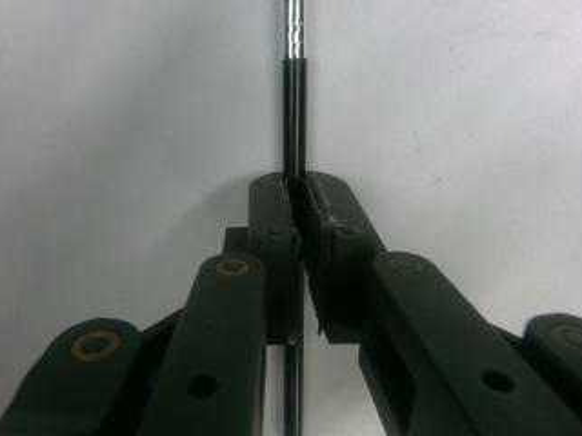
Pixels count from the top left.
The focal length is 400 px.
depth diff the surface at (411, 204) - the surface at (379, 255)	3.4 cm
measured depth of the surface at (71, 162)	10.0 cm
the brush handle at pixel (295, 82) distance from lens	9.9 cm
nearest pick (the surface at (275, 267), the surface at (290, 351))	the surface at (275, 267)
